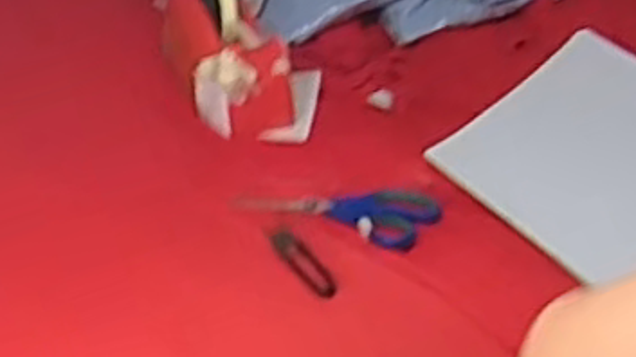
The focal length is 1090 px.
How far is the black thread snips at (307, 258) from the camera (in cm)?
88.8
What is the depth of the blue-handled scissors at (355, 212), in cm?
94.5
